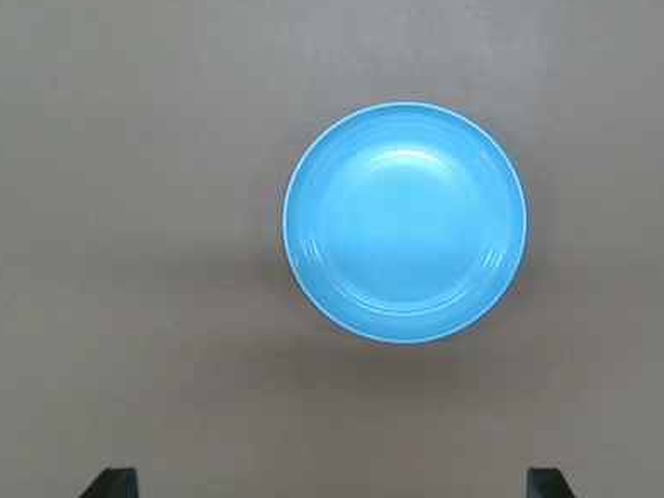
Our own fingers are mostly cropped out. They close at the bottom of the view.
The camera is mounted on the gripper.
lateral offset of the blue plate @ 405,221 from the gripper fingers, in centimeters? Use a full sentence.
Taken left-right from the claw, the blue plate @ 405,221 is located 3.4 centimeters right.
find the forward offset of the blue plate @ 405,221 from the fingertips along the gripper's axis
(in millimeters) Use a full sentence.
Looking down the gripper's axis, the fingertips are behind the blue plate @ 405,221 by 393 millimeters.
